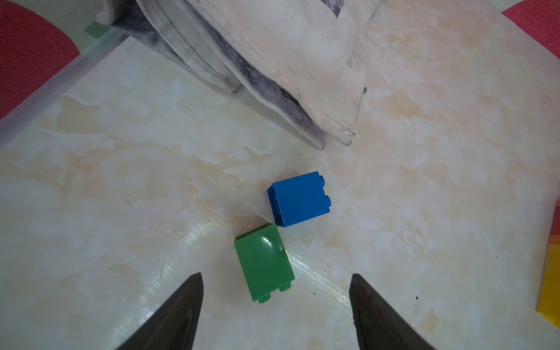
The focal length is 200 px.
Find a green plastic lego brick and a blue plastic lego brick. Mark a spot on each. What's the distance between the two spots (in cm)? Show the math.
Green plastic lego brick: pixel (264, 267), depth ≈ 13.5 cm
Blue plastic lego brick: pixel (298, 203), depth ≈ 15.0 cm
Gap across the image ≈ 4.6 cm
Depth gap = 15.0 − 13.5 = 1.5 cm
Total distance = √(gap across the image² + depth gap²) = √(4.6² + 1.5²) = 4.8 cm
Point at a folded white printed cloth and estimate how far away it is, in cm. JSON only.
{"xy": [272, 60], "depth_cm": 15.0}
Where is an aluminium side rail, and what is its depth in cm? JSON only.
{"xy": [60, 81], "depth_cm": 16.6}
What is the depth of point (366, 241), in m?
0.19
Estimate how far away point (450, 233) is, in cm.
20.5
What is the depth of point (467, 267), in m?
0.20
